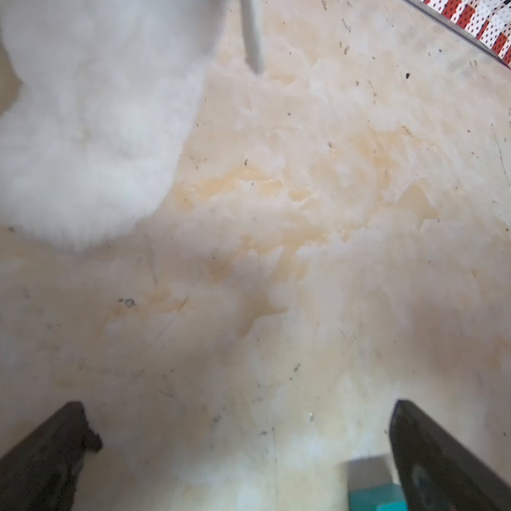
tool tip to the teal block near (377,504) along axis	0.6 centimetres.
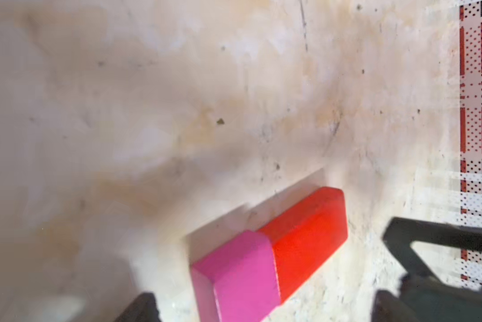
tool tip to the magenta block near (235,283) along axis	1.4 centimetres.
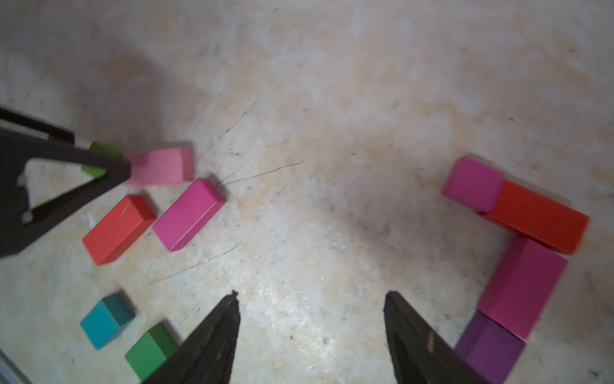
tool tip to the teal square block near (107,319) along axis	6.0 centimetres.
